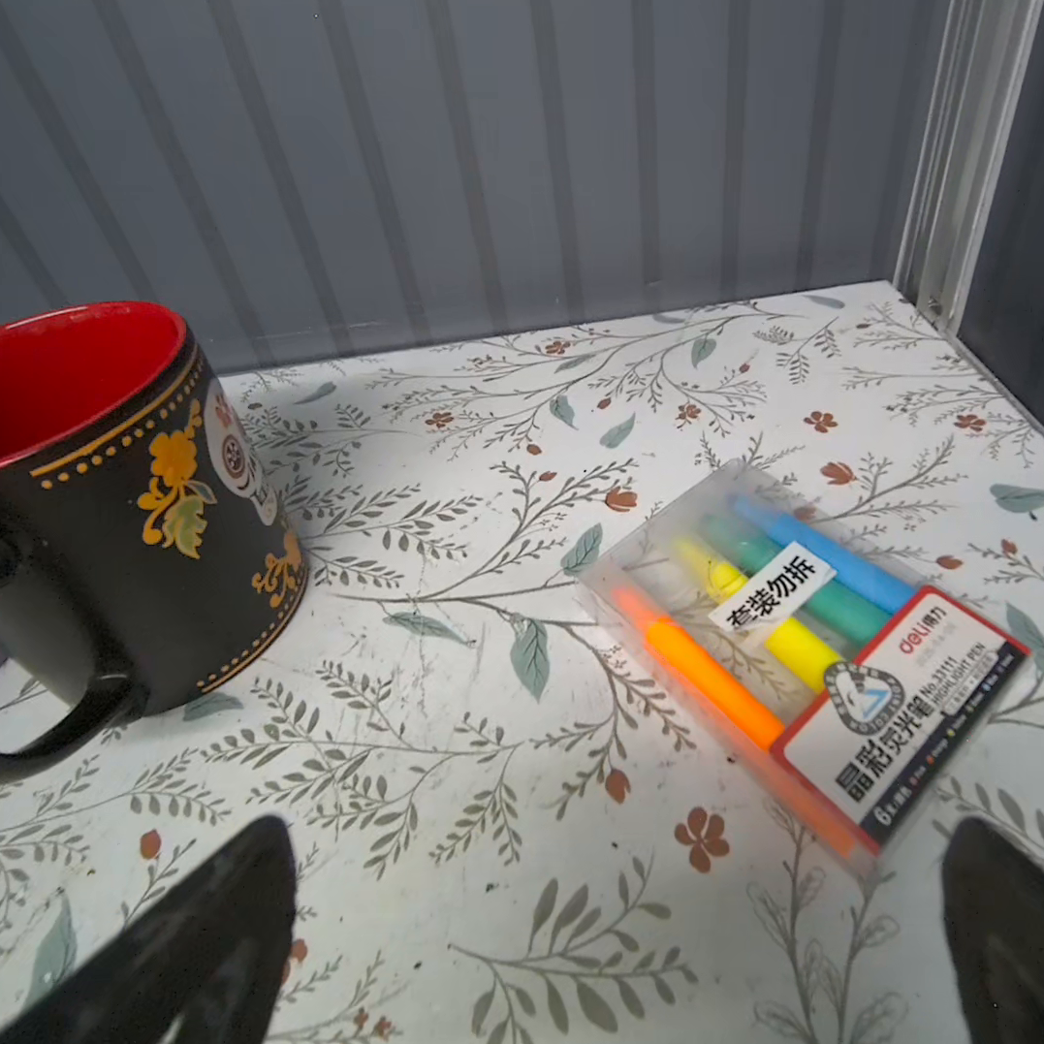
**Tap the highlighter pack at x=838, y=670 on its left side, camera view. Does the highlighter pack at x=838, y=670 end up closer or farther, relative to the mug at x=55, y=476?**
Farther

**To shift a digital zoom from framing the mug at x=55, y=476 to framing the highlighter pack at x=838, y=670, which horizontal direction must the view pan in the image, right or left?**
Right

**In top-left-origin pixel coordinates, would checking whether the y of the mug at x=55, y=476 is below the y of the highlighter pack at x=838, y=670 numerically return true?**
Yes

